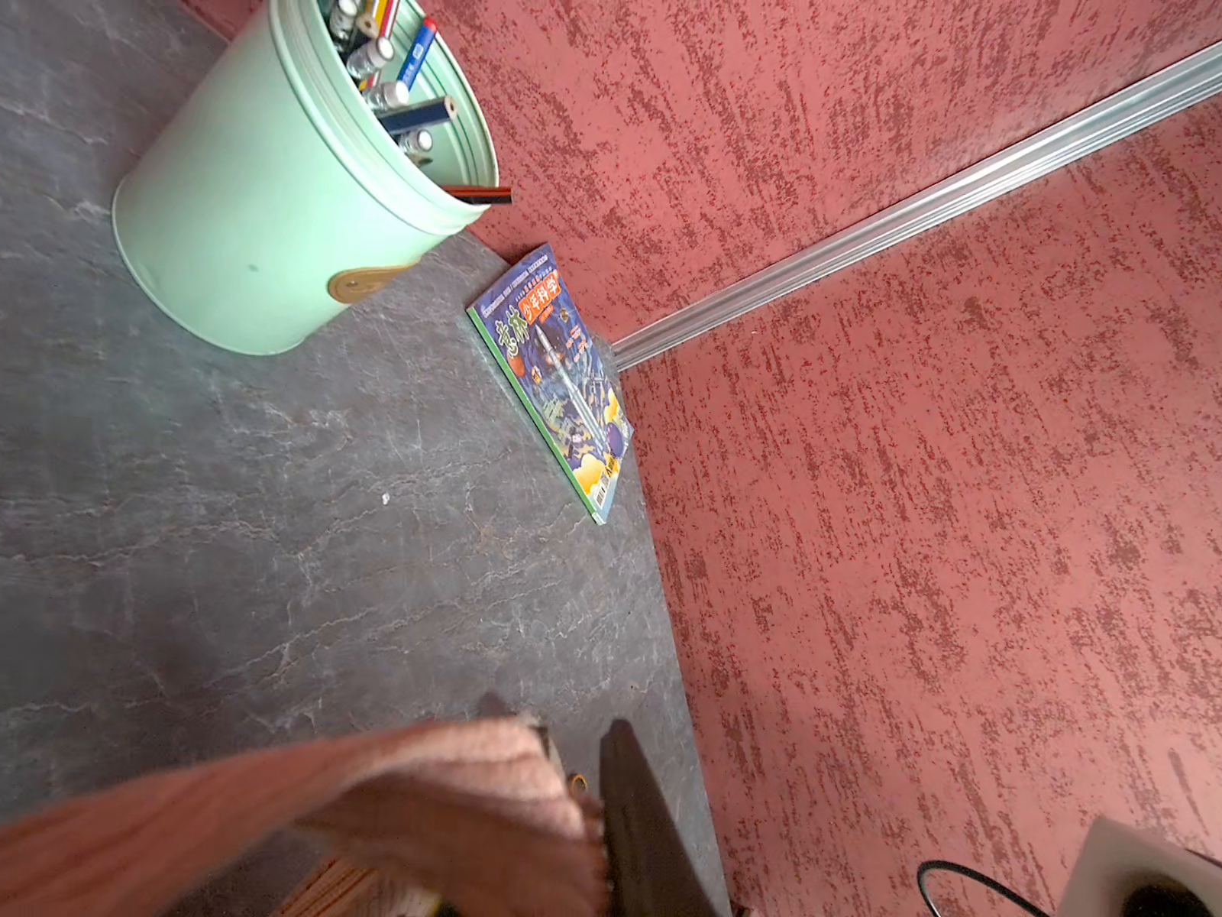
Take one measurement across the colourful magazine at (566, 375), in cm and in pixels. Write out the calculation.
True span: about 25.8 cm
Opposite edges: (505, 273), (620, 465)
Span in the image = sqrt((620 - 505)^2 + (465 - 273)^2) = 224 px
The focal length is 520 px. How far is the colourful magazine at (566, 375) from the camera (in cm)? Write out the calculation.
Depth = focal length * true span / span in the image = 520 * 25.8 / 224 = 59.9 cm
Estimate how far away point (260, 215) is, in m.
0.216
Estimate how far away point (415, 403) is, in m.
0.390
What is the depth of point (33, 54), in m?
0.238
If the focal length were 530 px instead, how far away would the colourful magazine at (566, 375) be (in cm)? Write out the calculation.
Depth = focal length * true span / span in the image = 530 * 25.8 / 224 = 61.0 cm
